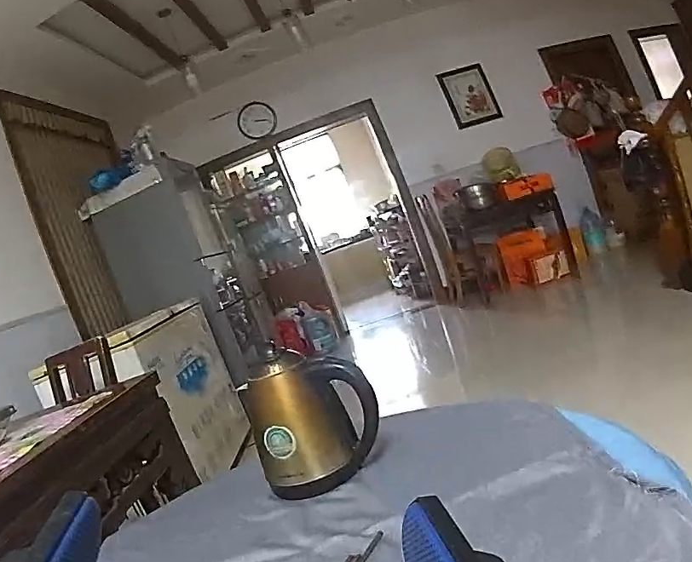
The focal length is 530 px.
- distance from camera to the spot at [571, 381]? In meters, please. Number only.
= 2.21
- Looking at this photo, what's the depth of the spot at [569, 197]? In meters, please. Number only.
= 4.70
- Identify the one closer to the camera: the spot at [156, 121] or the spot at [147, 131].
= spot at [147, 131]
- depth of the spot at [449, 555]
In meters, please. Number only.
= 0.09
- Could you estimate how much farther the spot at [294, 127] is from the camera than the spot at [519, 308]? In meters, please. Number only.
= 1.07
